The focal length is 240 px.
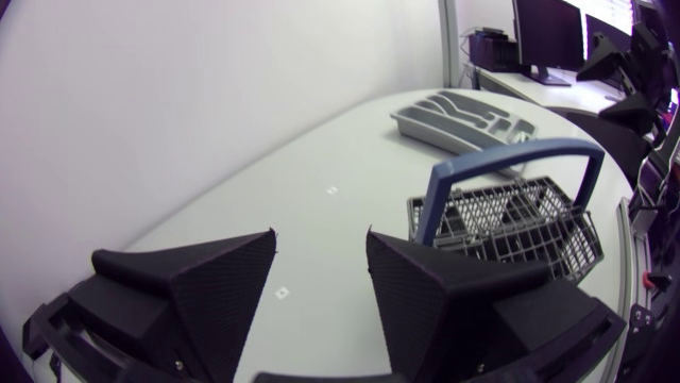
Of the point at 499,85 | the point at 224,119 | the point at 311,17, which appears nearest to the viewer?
the point at 224,119

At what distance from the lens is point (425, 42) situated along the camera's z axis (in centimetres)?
106.2

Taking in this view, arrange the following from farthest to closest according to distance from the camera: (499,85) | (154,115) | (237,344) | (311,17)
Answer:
(499,85) → (311,17) → (154,115) → (237,344)

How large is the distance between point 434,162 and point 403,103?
1.256 ft

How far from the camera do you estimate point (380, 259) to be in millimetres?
87

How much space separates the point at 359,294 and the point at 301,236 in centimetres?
14.8

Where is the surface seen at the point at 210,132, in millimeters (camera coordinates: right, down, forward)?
(-298, -103, 545)

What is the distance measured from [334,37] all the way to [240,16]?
0.328 meters

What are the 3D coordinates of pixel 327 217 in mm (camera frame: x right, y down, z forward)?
(-4, 79, 428)

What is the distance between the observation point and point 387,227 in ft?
1.255

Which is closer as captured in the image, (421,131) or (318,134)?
(421,131)

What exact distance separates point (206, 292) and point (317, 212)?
15.53 inches

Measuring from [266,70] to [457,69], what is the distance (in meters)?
0.771

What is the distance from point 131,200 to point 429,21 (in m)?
1.481

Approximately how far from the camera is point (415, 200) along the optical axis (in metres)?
0.249

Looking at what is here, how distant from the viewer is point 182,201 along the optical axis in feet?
1.760

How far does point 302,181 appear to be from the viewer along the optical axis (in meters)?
0.533

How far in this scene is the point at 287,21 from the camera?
1.883ft

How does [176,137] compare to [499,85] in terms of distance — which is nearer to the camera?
[176,137]

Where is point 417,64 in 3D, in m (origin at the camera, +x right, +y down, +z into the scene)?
(0.436, -0.547, 1.065)

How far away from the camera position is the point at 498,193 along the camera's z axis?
22.8 cm

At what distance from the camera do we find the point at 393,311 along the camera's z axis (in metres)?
0.070

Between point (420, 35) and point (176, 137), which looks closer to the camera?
point (176, 137)
